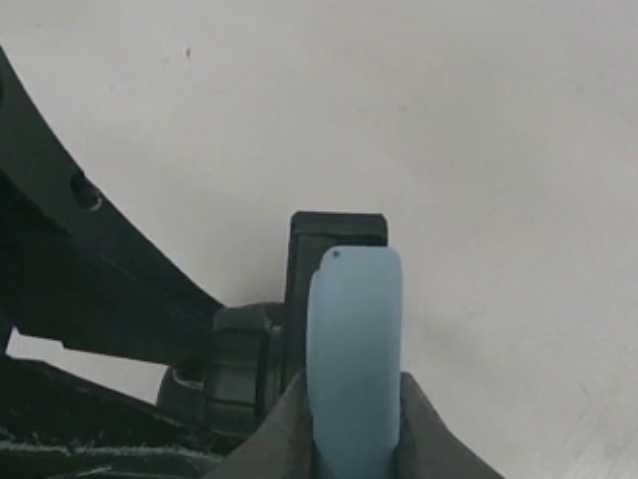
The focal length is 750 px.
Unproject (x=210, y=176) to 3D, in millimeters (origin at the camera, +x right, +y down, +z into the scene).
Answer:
(-60, -35, 431)

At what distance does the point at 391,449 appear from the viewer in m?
0.104

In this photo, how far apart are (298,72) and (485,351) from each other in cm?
19.0

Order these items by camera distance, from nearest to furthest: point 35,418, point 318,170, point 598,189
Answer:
point 35,418 → point 598,189 → point 318,170

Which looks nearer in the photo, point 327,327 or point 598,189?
point 327,327

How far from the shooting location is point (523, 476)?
34.7 centimetres

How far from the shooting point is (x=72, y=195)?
0.170 m

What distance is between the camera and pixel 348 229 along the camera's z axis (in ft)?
0.604

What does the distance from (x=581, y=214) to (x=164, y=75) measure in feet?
0.827

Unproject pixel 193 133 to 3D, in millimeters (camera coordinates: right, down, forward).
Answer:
(-72, -60, 441)

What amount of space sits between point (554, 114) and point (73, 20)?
0.297 m

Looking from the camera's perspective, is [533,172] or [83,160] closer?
[533,172]

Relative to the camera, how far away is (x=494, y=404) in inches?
14.16

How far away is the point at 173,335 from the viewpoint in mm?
198

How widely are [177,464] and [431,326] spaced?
0.218 meters

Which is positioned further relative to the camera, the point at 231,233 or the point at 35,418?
the point at 231,233

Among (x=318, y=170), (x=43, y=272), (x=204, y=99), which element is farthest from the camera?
(x=204, y=99)

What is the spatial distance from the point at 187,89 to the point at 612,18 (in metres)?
0.241

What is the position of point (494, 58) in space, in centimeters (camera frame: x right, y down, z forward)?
(9.7, -9.8, 41.3)

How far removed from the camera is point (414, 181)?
0.403 metres

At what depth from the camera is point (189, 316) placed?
0.623 ft

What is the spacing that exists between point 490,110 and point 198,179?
0.166 meters

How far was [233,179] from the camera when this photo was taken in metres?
0.427
